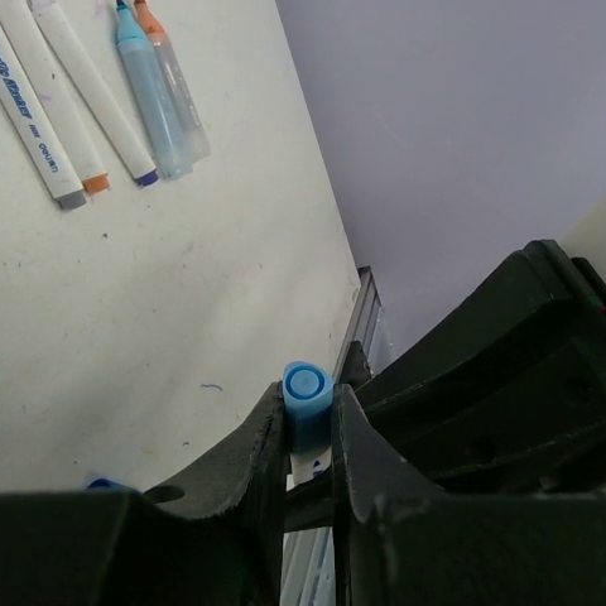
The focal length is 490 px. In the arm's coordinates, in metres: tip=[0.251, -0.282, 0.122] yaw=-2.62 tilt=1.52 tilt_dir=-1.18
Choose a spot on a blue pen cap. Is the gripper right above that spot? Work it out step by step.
Blue pen cap: pixel (307, 385)
Spot straight below the gripper: (23, 435)
Error right in the picture ≈ -0.023 m, ignoring height (the point only appears right of the landing spot because of the viewpoint)
Error up in the picture ≈ -0.011 m, ignoring height (the point only appears above the landing spot because of the viewpoint)
Picture right, in the arm's axes = (cos(yaw), sin(yaw)) = (cos(-2.62), sin(-2.62)) = (-0.867, -0.498)
Picture up, in the arm's axes = (-sin(yaw), cos(yaw)) = (0.498, -0.867)
Move = error right · picture right + error up · picture up = -0.023 · (-0.867, -0.498) + (-0.011) · (0.498, -0.867) = (0.014, 0.021) m
New position = tip + move = (0.251, -0.282) + (0.014, 0.021) = (0.265, -0.261) m
Distance to move = √(0.014² + 0.021²) = 0.025 m
Lined up (within 0.02 m)? 0.025 ≥ 0.02, so no
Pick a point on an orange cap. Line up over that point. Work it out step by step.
Orange cap: pixel (148, 22)
Spot straight below the gripper: (23, 435)
Error right in the picture ≈ -0.025 m, ignoring height (the point only appears right of the landing spot because of the viewpoint)
Error up in the picture ≈ 0.249 m
Picture right, in the arm's axes = (cos(yaw), sin(yaw)) = (cos(-2.62), sin(-2.62)) = (-0.867, -0.498)
Picture up, in the arm's axes = (-sin(yaw), cos(yaw)) = (0.498, -0.867)
Move = error right · picture right + error up · picture up = -0.025 · (-0.867, -0.498) + 0.249 · (0.498, -0.867) = (0.146, -0.203) m
New position = tip + move = (0.251, -0.282) + (0.146, -0.203) = (0.397, -0.485) m
Distance to move = √(0.146² + (-0.203)²) = 0.250 m
Already lined up (within 0.02 m)? 0.250 ≥ 0.02, so no
